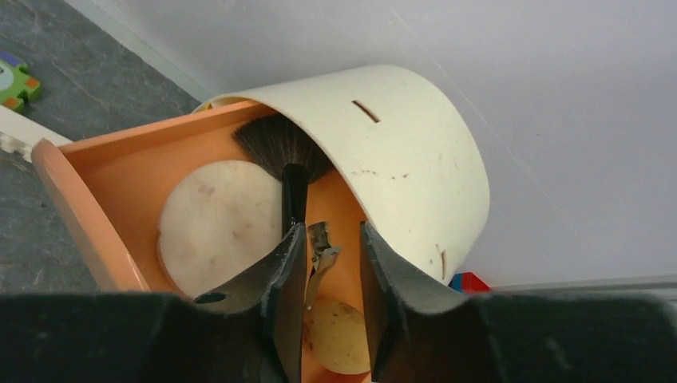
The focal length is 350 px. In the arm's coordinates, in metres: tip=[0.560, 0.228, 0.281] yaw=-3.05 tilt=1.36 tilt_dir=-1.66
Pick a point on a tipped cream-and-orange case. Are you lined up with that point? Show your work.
Tipped cream-and-orange case: at (399, 152)
Where the gripper would land if lowered vertically: (164, 291)
Gap right in the image ~ 0.059 m
Gap up in the image ~ 0.065 m
Image right, in the arm's axes = (cos(yaw), sin(yaw)) = (cos(-3.05), sin(-3.05)) = (-0.996, -0.091)
Image up, in the arm's axes = (-sin(yaw), cos(yaw)) = (0.091, -0.996)
Move = gap right * image right + gap up * image up = 0.059 * (-0.996, -0.091) + 0.065 * (0.091, -0.996) = (-0.053, -0.070) m
Target = tip + move = (0.560, 0.228) + (-0.053, -0.070) = (0.507, 0.158) m
Length of the move = sqrt((-0.053)**2 + (-0.070)**2) = 0.088 m
Lined up (within 0.02 m)? 0.088 >= 0.02, so no
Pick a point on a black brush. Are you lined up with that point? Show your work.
Black brush: at (291, 171)
Where the gripper would land if lowered vertically: (164, 291)
Gap right in the image ~ 0.013 m
Gap up in the image ~ 0.055 m
Image right, in the arm's axes = (cos(yaw), sin(yaw)) = (cos(-3.05), sin(-3.05)) = (-0.996, -0.091)
Image up, in the arm's axes = (-sin(yaw), cos(yaw)) = (0.091, -0.996)
Move = gap right * image right + gap up * image up = 0.013 * (-0.996, -0.091) + 0.055 * (0.091, -0.996) = (-0.008, -0.056) m
Target = tip + move = (0.560, 0.228) + (-0.008, -0.056) = (0.552, 0.172) m
Length of the move = sqrt((-0.008)**2 + (-0.056)**2) = 0.057 m
Lined up (within 0.02 m)? 0.057 >= 0.02, so no
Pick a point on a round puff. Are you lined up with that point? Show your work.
Round puff: at (215, 223)
Where the gripper would land if lowered vertically: (164, 291)
Gap right in the image ~ -0.027 m, ignoring height (the point only appears right of the landing spot because of the viewpoint)
Gap up in the image ~ 0.016 m
Image right, in the arm's axes = (cos(yaw), sin(yaw)) = (cos(-3.05), sin(-3.05)) = (-0.996, -0.091)
Image up, in the arm's axes = (-sin(yaw), cos(yaw)) = (0.091, -0.996)
Move = gap right * image right + gap up * image up = -0.027 * (-0.996, -0.091) + 0.016 * (0.091, -0.996) = (0.028, -0.013) m
Target = tip + move = (0.560, 0.228) + (0.028, -0.013) = (0.588, 0.215) m
Length of the move = sqrt(0.028**2 + (-0.013)**2) = 0.031 m
Lined up (within 0.02 m)? 0.031 >= 0.02, so no
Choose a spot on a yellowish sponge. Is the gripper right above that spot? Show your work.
Yellowish sponge: at (339, 335)
Where the gripper would land if lowered vertically: (164, 291)
Gap right in the image ~ 0.051 m
Gap up in the image ~ -0.041 m
Image right, in the arm's axes = (cos(yaw), sin(yaw)) = (cos(-3.05), sin(-3.05)) = (-0.996, -0.091)
Image up, in the arm's axes = (-sin(yaw), cos(yaw)) = (0.091, -0.996)
Move = gap right * image right + gap up * image up = 0.051 * (-0.996, -0.091) + (-0.041) * (0.091, -0.996) = (-0.055, 0.036) m
Target = tip + move = (0.560, 0.228) + (-0.055, 0.036) = (0.505, 0.264) m
Length of the move = sqrt((-0.055)**2 + 0.036**2) = 0.066 m
Lined up (within 0.02 m)? 0.066 >= 0.02, so no
